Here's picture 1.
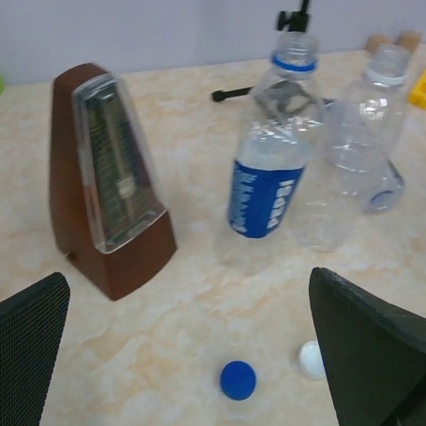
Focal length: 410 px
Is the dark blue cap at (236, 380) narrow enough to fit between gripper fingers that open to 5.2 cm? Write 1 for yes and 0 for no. 1
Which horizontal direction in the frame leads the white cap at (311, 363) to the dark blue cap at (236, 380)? Left
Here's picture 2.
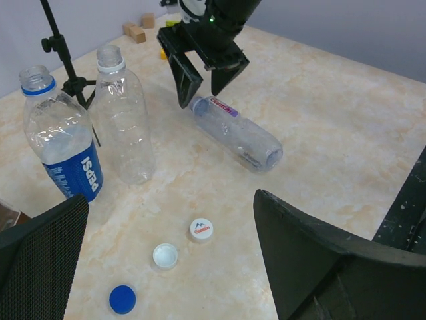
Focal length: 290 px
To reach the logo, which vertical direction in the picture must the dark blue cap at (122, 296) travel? Up
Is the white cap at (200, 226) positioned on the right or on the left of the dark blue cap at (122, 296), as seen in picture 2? Right
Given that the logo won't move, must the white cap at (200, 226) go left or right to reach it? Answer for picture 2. Left
